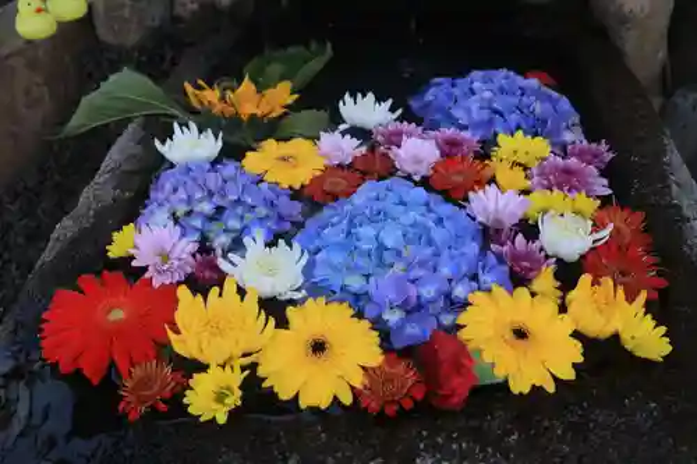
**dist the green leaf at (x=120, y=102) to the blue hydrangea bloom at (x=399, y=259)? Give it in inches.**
13.5 inches

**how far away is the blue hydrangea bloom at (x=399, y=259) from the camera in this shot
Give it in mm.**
1208 millimeters

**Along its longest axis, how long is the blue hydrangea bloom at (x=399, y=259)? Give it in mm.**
175 millimeters

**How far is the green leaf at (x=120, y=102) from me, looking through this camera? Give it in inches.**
54.9 inches

